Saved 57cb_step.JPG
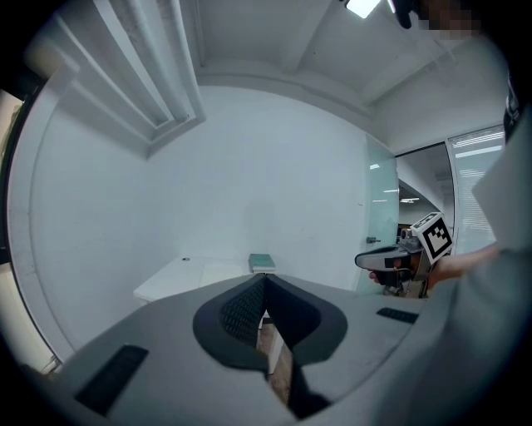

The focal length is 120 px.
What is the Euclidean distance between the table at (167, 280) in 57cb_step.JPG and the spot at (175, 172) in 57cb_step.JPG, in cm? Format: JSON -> {"value_cm": 88.2}
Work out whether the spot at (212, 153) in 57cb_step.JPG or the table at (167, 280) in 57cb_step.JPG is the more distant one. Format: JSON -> {"value": "spot at (212, 153) in 57cb_step.JPG"}
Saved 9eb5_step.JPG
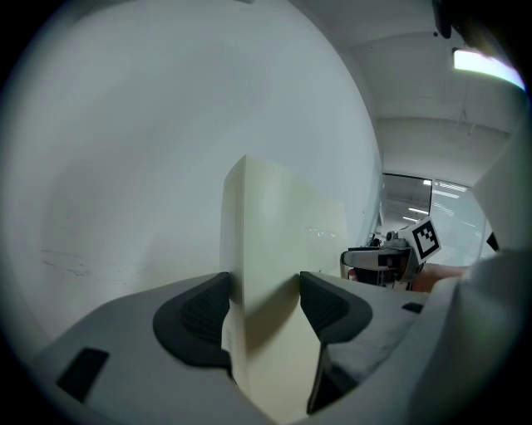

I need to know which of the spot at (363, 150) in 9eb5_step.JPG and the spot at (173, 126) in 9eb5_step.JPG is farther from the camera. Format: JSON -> {"value": "spot at (363, 150) in 9eb5_step.JPG"}
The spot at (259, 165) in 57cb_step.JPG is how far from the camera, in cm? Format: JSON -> {"value_cm": 109.1}
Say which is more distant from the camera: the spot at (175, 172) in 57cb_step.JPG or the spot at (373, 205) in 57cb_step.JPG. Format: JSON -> {"value": "spot at (373, 205) in 57cb_step.JPG"}
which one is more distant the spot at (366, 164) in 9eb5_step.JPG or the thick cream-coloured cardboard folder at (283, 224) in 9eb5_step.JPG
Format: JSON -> {"value": "spot at (366, 164) in 9eb5_step.JPG"}
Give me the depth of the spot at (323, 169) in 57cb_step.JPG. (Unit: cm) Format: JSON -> {"value_cm": 122.7}
